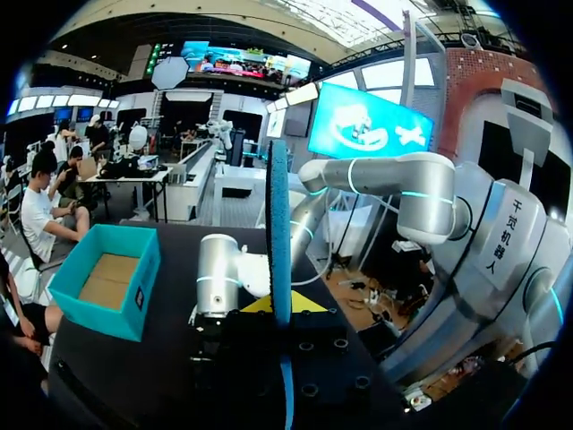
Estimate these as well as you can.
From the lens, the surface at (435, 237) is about 0.3 meters away.
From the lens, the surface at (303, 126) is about 5.4 meters away.
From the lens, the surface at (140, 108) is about 3.9 meters away.
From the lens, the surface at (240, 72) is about 4.7 meters away.
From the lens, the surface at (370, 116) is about 1.3 meters away.
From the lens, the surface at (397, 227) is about 0.3 meters away.
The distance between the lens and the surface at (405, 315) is 1.5 meters.
